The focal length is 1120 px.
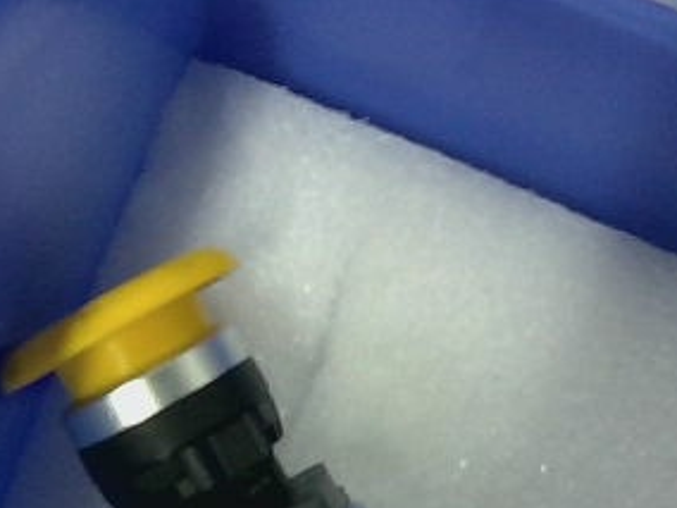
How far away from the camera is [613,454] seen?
207 mm

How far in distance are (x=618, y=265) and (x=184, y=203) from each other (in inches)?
3.17

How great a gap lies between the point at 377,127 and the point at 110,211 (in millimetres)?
51

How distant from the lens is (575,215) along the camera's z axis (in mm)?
208

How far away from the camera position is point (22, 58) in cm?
13.4

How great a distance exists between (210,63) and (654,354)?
0.098 metres

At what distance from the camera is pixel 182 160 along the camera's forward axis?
0.205 meters

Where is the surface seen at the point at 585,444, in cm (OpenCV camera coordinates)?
(4.5, 3.5, 20.7)

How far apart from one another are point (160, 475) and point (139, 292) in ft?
0.092

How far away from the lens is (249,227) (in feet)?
0.675

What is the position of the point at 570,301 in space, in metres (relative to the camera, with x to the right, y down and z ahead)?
(0.042, 0.009, 0.207)

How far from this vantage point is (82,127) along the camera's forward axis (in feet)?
0.541

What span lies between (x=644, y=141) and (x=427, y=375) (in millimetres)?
57

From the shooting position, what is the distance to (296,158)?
206mm

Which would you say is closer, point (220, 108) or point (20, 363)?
point (20, 363)

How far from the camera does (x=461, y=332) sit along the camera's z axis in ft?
0.678

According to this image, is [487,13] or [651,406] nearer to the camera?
[487,13]

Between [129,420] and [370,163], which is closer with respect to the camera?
[129,420]

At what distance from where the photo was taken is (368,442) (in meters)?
0.206

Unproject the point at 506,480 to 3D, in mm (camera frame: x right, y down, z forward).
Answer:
(31, 42, 207)

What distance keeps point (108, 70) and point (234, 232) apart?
0.049 metres
